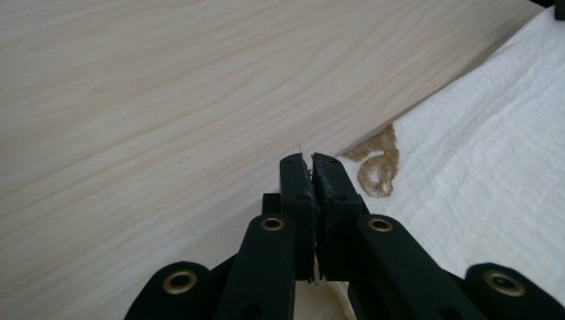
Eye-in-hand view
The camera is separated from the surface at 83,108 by 18.4 cm.
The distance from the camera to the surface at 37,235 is 13.9 cm.
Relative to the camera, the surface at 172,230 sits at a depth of 14.5 cm.
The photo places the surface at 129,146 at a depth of 17.1 cm.
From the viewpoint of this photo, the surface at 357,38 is 24.8 cm away.
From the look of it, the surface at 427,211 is 16.0 cm from the camera.
